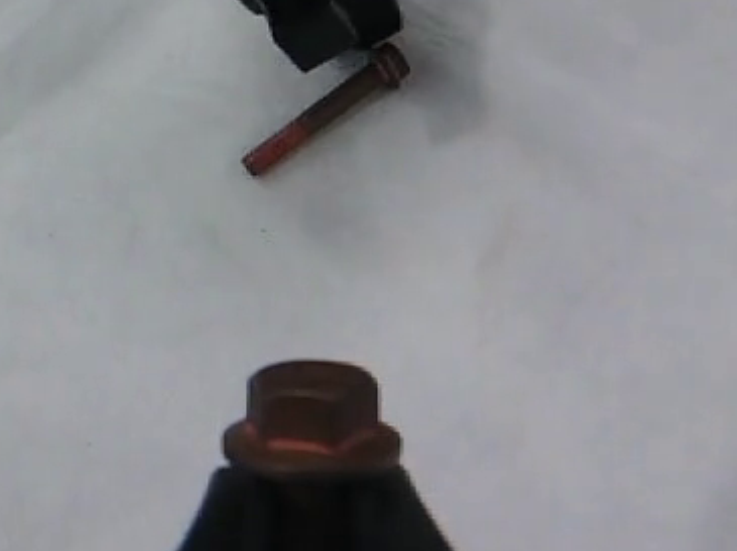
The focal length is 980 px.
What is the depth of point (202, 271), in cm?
36.8
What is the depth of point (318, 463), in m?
0.101
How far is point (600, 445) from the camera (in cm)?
32.9
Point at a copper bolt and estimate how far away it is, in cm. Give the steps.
Pixel: (386, 69)
Edges: (253, 175), (403, 55)
Apparent size = √((403 − 253)² + (175 − 55)²) = 192 px
Actual size ≈ 7.5 cm
Depth = focal length × actual size ÷ apparent size = 980 × 7.5 ÷ 192 = 38.3 cm
